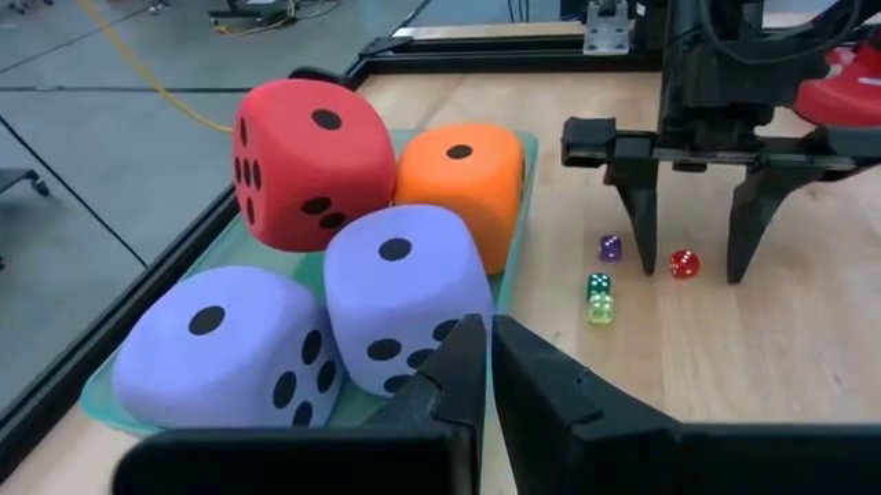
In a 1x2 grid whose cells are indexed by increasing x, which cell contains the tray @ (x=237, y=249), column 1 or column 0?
column 0

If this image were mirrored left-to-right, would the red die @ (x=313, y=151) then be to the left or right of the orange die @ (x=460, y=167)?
right

